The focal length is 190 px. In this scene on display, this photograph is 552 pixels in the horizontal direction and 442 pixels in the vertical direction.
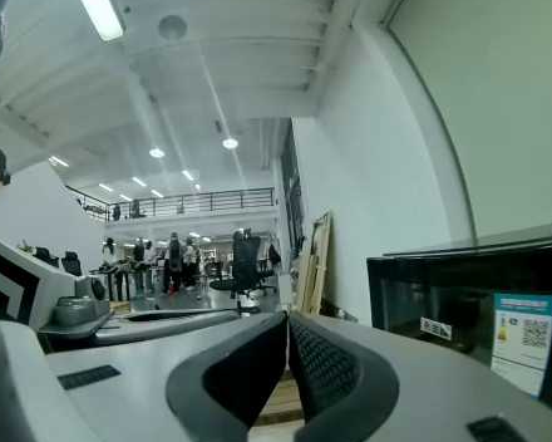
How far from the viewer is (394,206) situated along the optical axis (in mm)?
963

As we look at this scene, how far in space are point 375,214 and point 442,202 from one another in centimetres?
52.2

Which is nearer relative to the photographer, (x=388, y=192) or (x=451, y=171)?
(x=451, y=171)

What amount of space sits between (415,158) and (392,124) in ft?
0.903

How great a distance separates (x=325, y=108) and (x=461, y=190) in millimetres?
1570

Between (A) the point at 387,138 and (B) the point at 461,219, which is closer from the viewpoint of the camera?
(B) the point at 461,219

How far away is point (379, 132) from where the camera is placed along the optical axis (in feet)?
3.333

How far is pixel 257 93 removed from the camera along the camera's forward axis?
1890mm

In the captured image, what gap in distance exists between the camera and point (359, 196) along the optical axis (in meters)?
1.340

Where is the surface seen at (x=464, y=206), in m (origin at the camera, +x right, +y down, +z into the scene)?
(0.836, -0.067, 0.610)

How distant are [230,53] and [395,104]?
1.539 metres

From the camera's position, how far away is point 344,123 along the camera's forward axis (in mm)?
1436

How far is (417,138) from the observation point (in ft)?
2.414

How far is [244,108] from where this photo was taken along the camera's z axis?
1.904 m

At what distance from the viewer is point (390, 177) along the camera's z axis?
97.7 cm

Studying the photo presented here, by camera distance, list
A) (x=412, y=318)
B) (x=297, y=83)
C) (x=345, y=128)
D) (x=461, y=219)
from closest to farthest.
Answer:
(x=412, y=318)
(x=461, y=219)
(x=345, y=128)
(x=297, y=83)

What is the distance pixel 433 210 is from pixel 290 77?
1920mm

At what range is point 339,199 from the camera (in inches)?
66.32

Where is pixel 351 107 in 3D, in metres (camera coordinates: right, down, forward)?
(0.583, -0.897, 1.281)

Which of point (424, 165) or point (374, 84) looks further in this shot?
point (374, 84)

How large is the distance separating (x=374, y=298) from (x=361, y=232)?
1069 millimetres

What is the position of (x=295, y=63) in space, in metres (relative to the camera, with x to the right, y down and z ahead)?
(0.170, -1.585, 1.571)

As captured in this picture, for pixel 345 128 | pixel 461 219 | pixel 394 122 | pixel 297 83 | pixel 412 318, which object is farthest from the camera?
pixel 297 83
